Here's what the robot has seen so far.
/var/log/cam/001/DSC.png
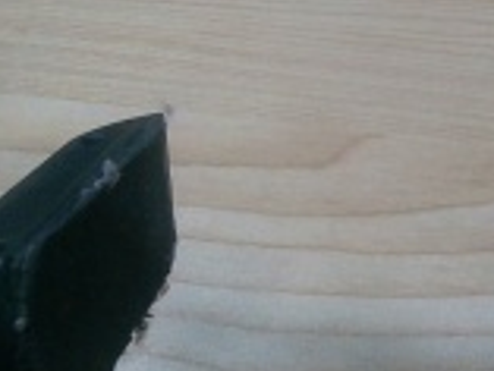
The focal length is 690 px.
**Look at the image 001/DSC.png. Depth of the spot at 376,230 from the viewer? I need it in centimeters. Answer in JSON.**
{"value_cm": 15.0}

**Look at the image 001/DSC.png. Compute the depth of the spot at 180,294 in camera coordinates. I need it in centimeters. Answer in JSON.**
{"value_cm": 14.5}

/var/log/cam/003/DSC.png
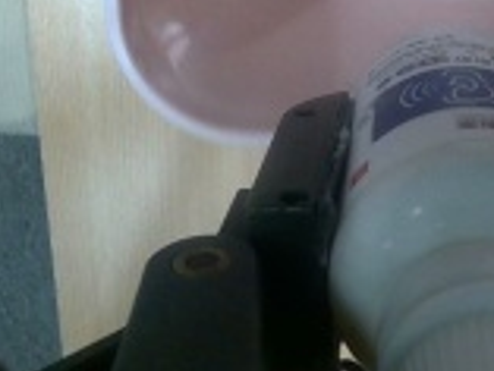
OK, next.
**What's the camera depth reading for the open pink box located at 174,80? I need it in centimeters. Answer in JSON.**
{"value_cm": 14.5}

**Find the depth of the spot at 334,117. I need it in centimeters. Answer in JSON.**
{"value_cm": 9.7}

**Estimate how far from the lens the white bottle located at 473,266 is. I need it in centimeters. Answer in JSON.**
{"value_cm": 6.3}

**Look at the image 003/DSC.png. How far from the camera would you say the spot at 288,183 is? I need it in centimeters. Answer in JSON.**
{"value_cm": 8.1}

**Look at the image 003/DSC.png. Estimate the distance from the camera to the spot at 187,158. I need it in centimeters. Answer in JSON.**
{"value_cm": 28.6}

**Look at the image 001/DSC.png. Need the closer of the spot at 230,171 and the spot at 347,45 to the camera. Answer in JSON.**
{"value": "spot at 230,171"}

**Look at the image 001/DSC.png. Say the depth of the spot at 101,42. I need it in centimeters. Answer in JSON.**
{"value_cm": 20.6}

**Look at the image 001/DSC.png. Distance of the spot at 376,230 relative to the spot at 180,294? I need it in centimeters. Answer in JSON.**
{"value_cm": 4.3}

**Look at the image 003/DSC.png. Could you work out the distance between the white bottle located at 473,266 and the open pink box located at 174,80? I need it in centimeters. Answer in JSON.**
{"value_cm": 9.4}

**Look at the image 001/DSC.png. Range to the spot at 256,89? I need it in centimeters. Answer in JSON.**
{"value_cm": 18.6}

